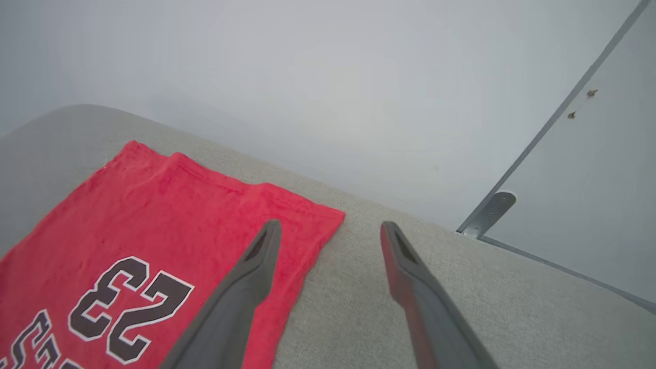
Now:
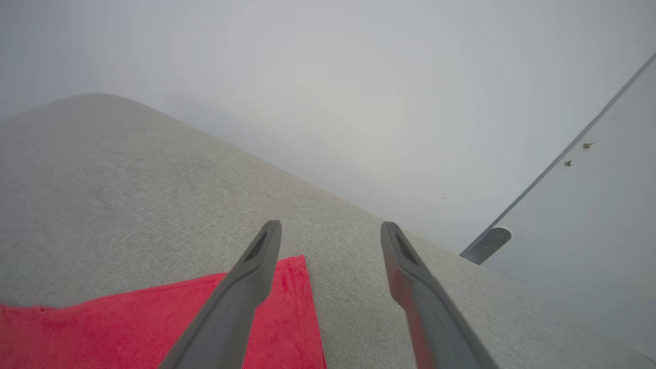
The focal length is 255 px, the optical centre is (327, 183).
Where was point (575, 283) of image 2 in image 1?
[588, 240]
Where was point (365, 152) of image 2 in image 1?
[350, 130]
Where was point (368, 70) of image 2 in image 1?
[337, 41]
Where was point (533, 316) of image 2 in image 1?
[532, 290]
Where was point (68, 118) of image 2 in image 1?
[41, 138]
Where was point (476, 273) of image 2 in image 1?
[470, 250]
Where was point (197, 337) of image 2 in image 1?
on the gripper
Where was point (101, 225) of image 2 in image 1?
[77, 246]
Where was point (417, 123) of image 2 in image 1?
[398, 93]
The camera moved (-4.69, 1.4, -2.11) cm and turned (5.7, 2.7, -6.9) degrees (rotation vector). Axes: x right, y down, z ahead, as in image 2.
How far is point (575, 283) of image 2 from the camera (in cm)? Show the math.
In image 1: (588, 240)
Lens distortion: too large to triangulate
Estimated depth ≈ 52.8 cm
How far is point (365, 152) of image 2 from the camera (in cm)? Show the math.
In image 1: (350, 130)
Lens distortion: small
With the camera's turn undone = (350, 130) rotated by (-5.7, -2.7, 6.9) degrees = (342, 158)
Shift in x = 342 − 365 = -23 px
Pixels from centre = 342 − 327 = 15 px
Depth = (focal length × move right − pixels from centre × move ahead) / shift = (255 × (-4.69) − 15 × (-2.11)) / (-23) = (-1195.95 − (-31.65)) / (-23) = -1164.3 / (-23) = 50.6 cm
